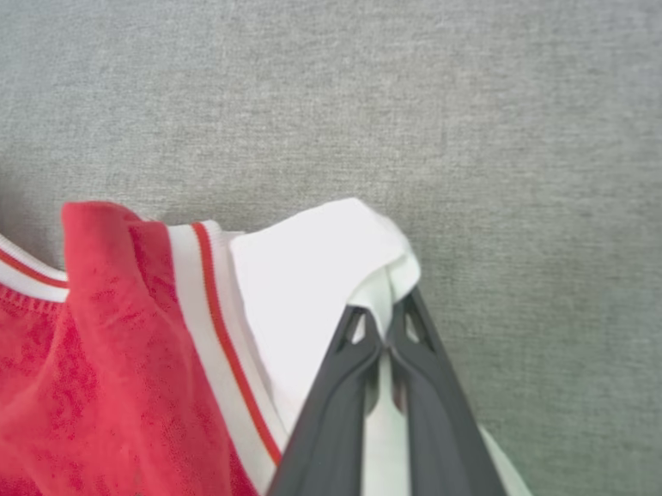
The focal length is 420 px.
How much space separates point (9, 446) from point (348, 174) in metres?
0.150

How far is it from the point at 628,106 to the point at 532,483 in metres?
0.123

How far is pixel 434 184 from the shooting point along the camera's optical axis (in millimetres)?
140

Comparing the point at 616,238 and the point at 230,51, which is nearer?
the point at 616,238

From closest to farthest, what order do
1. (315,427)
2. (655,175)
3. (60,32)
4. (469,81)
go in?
(315,427) → (655,175) → (469,81) → (60,32)

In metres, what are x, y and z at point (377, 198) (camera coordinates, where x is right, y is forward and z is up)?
(0.016, 0.146, 0.017)

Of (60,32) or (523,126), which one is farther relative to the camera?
(60,32)

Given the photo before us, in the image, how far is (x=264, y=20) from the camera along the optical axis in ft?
0.580

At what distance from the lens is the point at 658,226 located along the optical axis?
117 millimetres

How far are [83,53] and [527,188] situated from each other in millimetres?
209

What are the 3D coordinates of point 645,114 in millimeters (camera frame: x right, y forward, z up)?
(100, 123, 43)

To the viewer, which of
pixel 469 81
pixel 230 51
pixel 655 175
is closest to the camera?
pixel 655 175

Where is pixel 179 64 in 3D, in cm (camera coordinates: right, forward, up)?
(-6.3, 18.7, 7.8)

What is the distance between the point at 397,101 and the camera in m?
0.150

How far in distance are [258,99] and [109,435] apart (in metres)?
0.130

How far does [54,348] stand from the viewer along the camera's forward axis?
0.156 m

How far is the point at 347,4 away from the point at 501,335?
0.450 feet

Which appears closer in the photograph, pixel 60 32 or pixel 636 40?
pixel 636 40

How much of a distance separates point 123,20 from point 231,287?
15.1cm

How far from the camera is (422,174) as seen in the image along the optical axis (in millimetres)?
142

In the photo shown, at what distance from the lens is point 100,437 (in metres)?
0.143

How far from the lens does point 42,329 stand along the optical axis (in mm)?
167

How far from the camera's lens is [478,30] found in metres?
0.146
